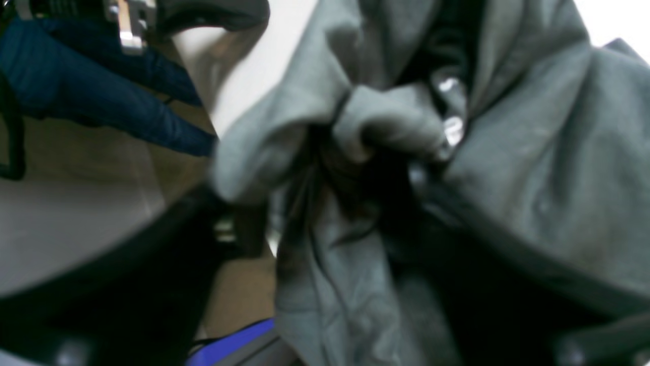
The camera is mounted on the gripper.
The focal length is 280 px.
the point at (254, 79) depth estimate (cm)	23.8
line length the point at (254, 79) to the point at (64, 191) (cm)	155.2
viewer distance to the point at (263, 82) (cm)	23.3
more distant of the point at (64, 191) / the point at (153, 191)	point at (153, 191)
